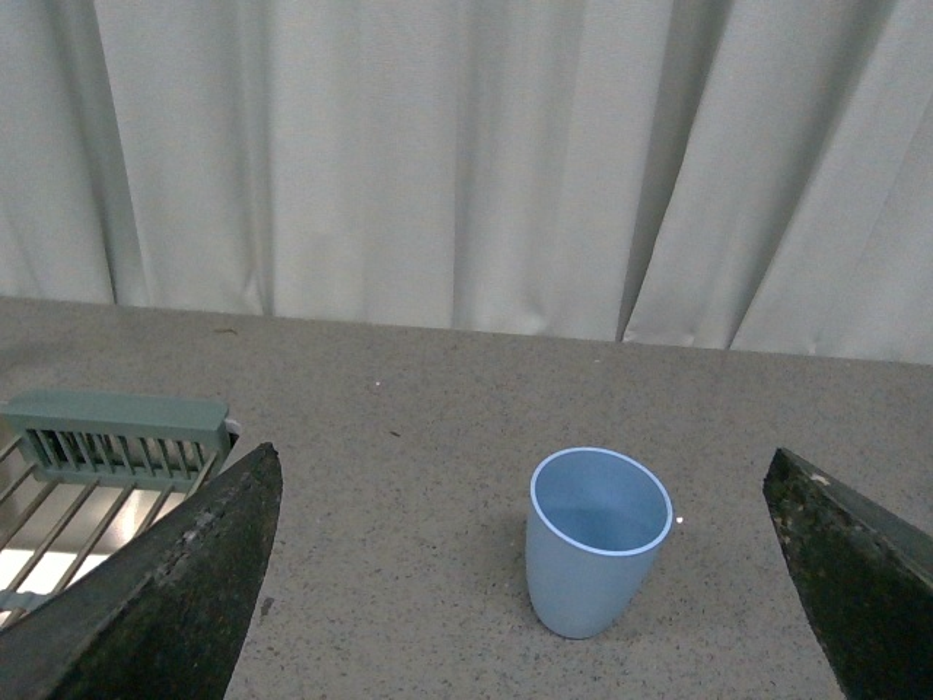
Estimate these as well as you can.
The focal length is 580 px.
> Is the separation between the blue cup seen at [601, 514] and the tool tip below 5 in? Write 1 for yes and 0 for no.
0
